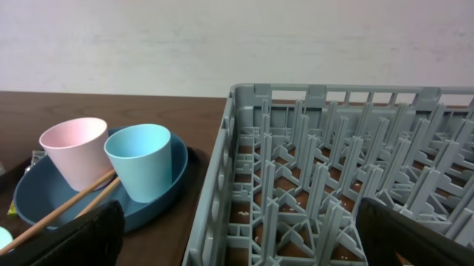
Which direction and how far sideways to align the fingertips with the light blue cup at (137, 147)?
a: right 13.0 centimeters
b: left 13.0 centimeters
b
Give the depth of the light blue cup at (137, 147) relative to the camera.
a: 31.6 centimeters
b: 46.2 centimeters
c: 67.5 centimeters
d: 98.7 centimeters
a
